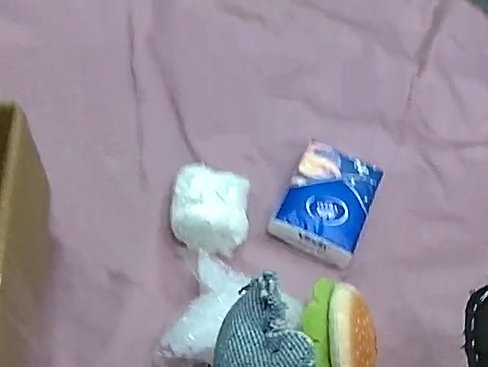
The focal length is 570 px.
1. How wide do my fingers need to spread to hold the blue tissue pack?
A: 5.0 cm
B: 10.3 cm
A: 5.0 cm
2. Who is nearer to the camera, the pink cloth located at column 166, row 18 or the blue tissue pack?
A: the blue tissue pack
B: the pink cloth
A: the blue tissue pack
